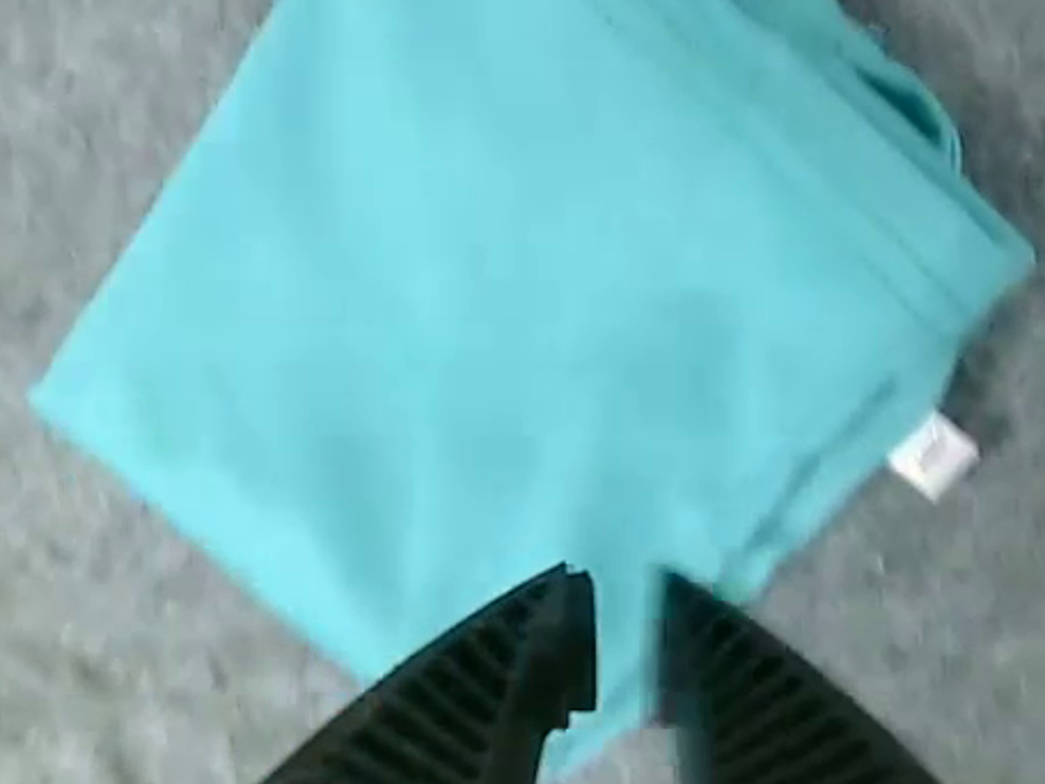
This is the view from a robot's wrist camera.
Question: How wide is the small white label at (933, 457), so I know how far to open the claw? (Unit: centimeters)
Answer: 1.4 cm

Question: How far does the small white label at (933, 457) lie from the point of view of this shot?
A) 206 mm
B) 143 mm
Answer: A) 206 mm

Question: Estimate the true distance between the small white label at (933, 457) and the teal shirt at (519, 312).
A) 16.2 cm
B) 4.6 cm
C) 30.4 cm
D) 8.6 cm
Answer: D) 8.6 cm

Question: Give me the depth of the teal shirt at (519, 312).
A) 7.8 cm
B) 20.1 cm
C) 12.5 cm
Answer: B) 20.1 cm

